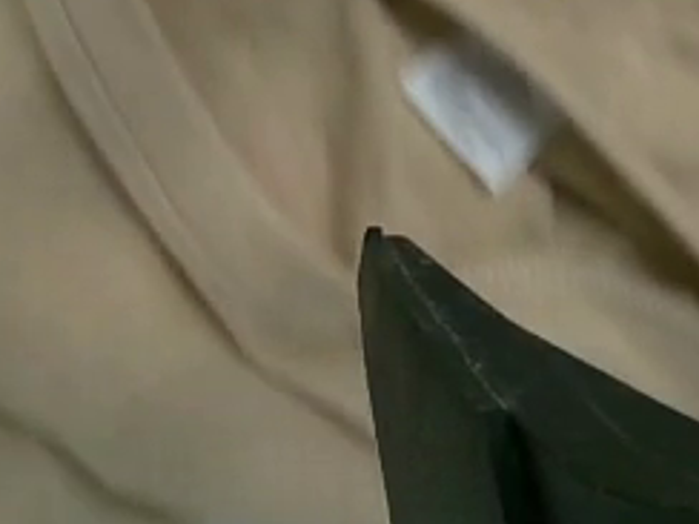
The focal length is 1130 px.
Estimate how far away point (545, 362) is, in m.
0.096
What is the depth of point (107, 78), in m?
0.236
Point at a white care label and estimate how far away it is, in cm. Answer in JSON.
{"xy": [465, 87], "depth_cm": 24.7}
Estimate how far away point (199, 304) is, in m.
0.239
